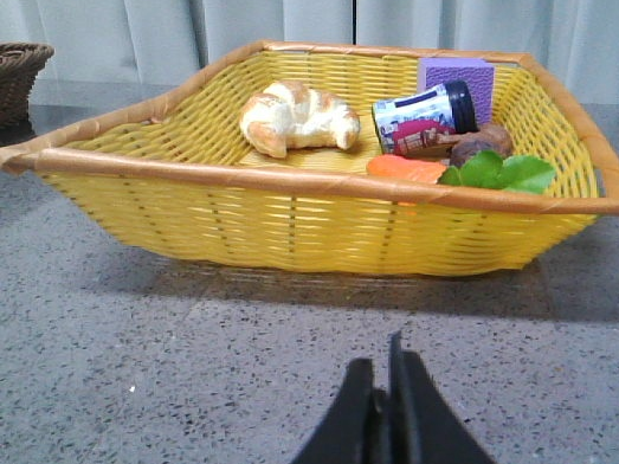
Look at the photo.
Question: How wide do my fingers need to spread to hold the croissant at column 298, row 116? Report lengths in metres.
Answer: Looks like 0.057 metres.

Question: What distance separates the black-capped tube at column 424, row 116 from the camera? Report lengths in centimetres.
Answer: I'd say 45.2 centimetres.

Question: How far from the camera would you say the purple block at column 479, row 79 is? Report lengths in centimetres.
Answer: I'd say 49.5 centimetres.

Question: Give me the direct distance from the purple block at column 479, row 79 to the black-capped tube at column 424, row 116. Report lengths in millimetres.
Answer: About 78 millimetres, straight-line.

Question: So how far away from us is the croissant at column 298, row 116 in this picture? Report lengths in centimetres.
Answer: 47.8 centimetres or so.

